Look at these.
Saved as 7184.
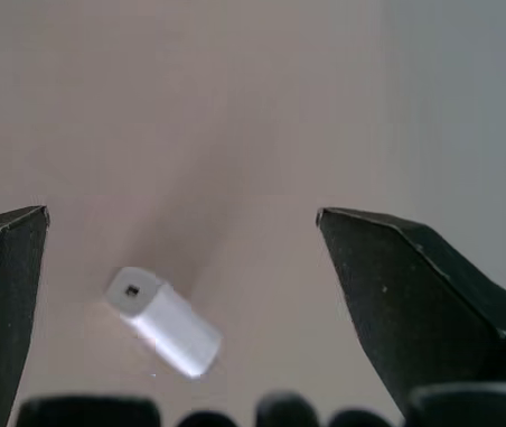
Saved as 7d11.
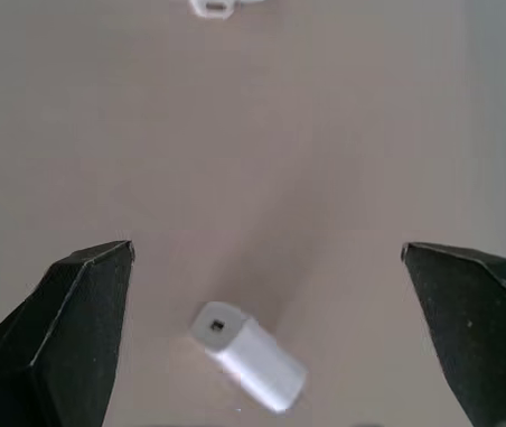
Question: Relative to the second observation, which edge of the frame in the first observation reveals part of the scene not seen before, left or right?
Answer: right

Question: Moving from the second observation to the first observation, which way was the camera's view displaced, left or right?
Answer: right

